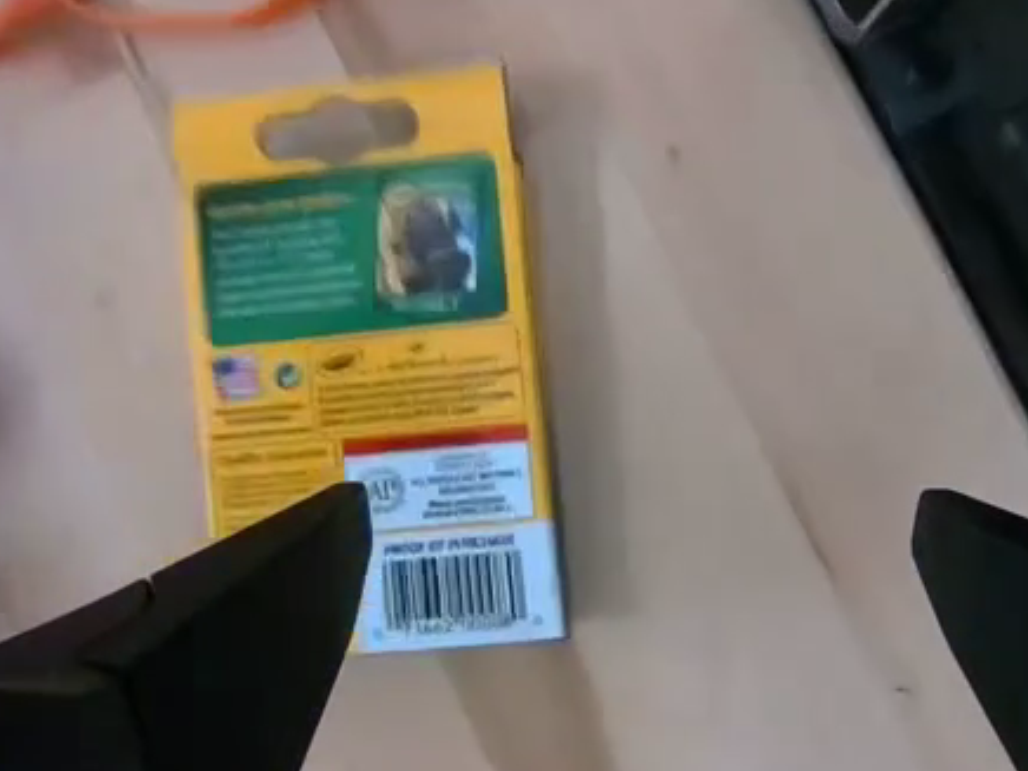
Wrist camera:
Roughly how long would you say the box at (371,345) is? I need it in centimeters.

Around 11.4 cm, longest side.

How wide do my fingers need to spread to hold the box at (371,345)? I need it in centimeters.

The box at (371,345): about 7.1 cm.

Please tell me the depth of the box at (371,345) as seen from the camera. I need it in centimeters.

15.5 cm.

